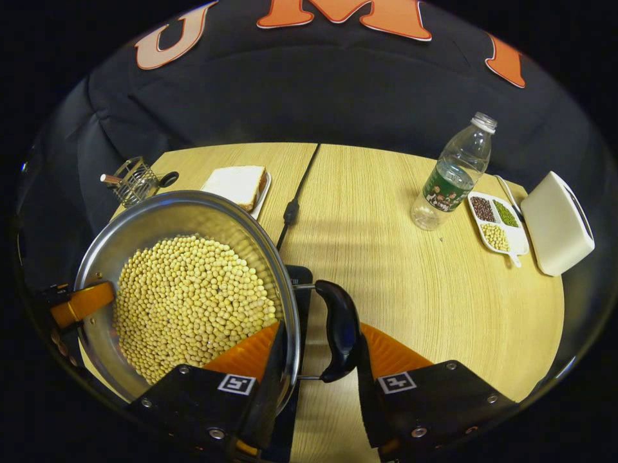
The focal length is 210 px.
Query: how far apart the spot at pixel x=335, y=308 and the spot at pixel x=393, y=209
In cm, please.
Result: 26.5
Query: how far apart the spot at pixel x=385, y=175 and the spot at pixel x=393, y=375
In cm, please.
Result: 39.9
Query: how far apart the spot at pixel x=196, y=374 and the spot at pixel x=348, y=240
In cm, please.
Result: 27.2
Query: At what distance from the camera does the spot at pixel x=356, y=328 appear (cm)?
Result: 12.2
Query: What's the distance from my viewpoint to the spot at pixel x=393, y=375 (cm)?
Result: 6.7
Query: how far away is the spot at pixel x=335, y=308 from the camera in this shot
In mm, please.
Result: 130
